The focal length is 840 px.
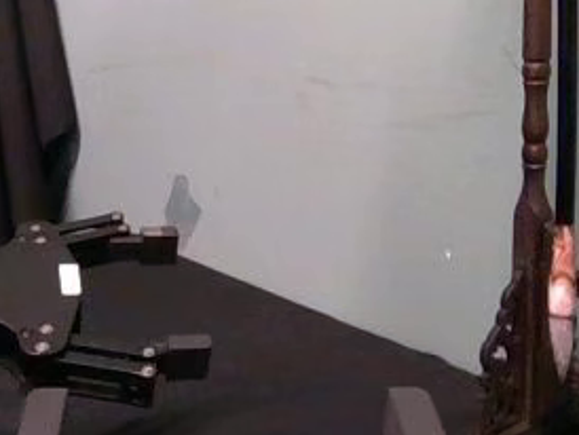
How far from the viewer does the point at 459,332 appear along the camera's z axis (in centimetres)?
57.2

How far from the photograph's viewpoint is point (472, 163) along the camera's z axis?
53.8cm

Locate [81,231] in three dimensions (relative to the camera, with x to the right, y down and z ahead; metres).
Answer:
(-0.095, 0.006, 0.374)

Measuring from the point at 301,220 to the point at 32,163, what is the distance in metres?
0.427

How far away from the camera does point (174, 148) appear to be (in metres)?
0.817

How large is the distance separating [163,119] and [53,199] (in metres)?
0.298

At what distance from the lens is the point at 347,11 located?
59.5 centimetres

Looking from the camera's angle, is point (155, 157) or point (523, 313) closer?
point (523, 313)

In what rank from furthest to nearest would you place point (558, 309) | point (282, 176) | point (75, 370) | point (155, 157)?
point (155, 157), point (282, 176), point (558, 309), point (75, 370)

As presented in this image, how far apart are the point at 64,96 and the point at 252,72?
350mm

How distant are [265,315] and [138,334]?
0.339 ft

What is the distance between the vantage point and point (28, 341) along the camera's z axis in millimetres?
321

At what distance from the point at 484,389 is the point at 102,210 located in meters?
0.633

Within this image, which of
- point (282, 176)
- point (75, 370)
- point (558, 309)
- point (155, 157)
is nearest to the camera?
point (75, 370)

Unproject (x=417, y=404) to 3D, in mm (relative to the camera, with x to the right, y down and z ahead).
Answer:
(23, 35, 162)

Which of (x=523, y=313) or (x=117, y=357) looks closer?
(x=117, y=357)

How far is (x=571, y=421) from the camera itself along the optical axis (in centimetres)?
47.0

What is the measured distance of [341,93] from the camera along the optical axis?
0.618m

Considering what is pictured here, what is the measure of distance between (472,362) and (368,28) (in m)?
0.234

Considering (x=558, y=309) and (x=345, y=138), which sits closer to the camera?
(x=558, y=309)

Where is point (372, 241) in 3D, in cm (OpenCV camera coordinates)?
(5.9, 1.7, 62.1)

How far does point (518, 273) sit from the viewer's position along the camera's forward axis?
427 millimetres

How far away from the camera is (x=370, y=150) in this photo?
23.88 inches
